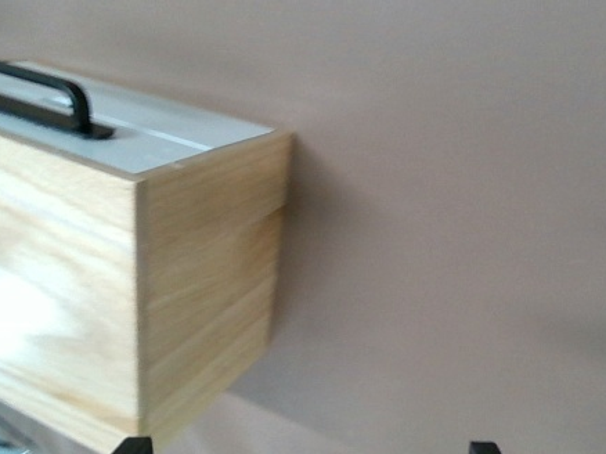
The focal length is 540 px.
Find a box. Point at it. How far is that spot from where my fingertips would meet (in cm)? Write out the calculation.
Where the fingertips would meet: at (315, 451), depth ≈ 16.4 cm
Box: at (72, 270), depth ≈ 37.7 cm
Forward = object depth - fingertip depth = 37.7 - 16.4 = 21.3 cm
Right of the fingertips ≈ -18.6 cm
Down from the fingertips ≈ -5.0 cm
Total distance = √(forward² + right² + down²) = √(21.3² + (-18.6)² + (-5.0)²) = 28.7 cm
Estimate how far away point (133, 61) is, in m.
0.548
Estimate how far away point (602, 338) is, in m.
0.464
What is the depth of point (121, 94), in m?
0.530
